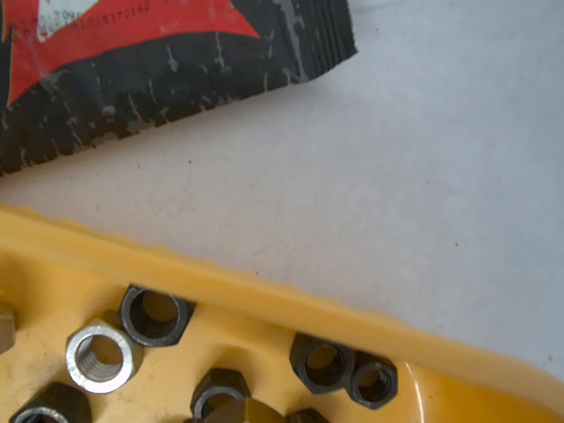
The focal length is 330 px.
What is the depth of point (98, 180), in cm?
11.9
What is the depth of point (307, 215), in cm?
12.2
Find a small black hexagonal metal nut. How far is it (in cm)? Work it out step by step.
Location: (221, 385)
Edge pixels: (191, 400), (243, 376)
Apparent size = √((243 - 191)² + (400 - 376)²) = 57 px
Real size ≈ 2.1 cm
Distance = focal length · real size / apparent size = 330 · 2.1 / 57 = 12.2 cm
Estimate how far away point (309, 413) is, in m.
0.13
